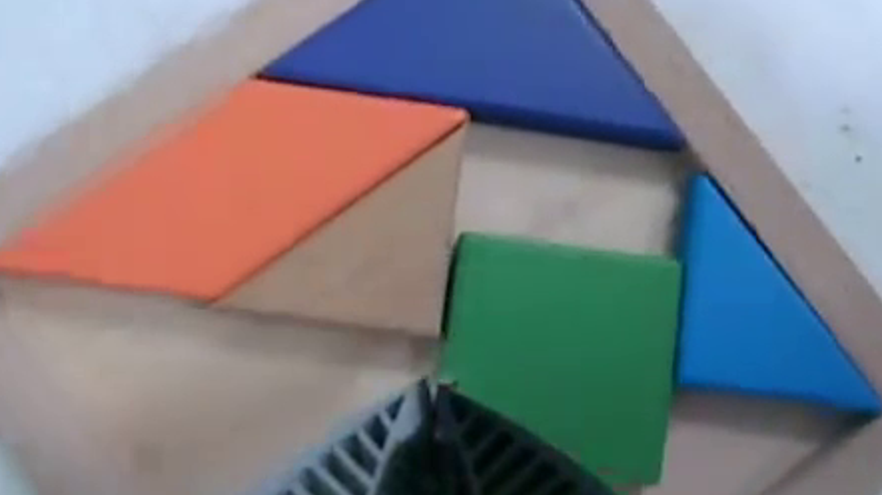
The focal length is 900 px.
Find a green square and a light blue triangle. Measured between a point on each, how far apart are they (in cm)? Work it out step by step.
Green square: at (567, 344), depth ~ 13.6 cm
Light blue triangle: at (745, 320), depth ~ 14.0 cm
Gap in the image plane ~ 2.8 cm
Depth gap = 14.0 - 13.6 = 0.4 cm
Straight-line distance = sqrt(gap in the image plane**2 + depth gap**2) = sqrt(2.8**2 + 0.4**2) = 2.8 cm
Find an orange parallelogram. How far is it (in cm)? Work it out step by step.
Pixel: (224, 182)
Opposite edges: (180, 124), (275, 260)
Size in pixels = sqrt((275 - 180)**2 + (260 - 124)**2) = 166 px
Actual size ~ 2.5 cm
Distance = focal length * actual size / size in pixels = 900 * 2.5 / 166 = 13.6 cm
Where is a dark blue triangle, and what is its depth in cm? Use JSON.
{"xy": [475, 30], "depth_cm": 14.1}
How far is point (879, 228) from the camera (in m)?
0.15
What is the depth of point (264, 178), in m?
0.14
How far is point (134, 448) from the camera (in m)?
0.14
